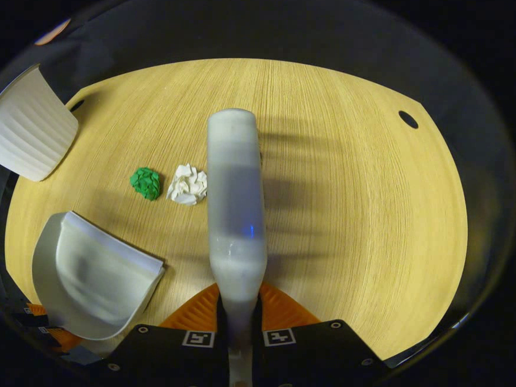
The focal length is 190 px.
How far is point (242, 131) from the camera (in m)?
0.122
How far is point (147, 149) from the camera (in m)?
0.242
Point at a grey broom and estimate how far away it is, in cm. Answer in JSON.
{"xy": [236, 200], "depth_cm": 11.2}
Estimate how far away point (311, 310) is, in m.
0.151
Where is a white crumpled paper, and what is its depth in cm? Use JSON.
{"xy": [187, 184], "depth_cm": 19.0}
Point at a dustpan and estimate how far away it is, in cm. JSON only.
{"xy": [96, 276], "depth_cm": 17.7}
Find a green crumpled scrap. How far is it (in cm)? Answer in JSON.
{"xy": [145, 183], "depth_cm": 20.0}
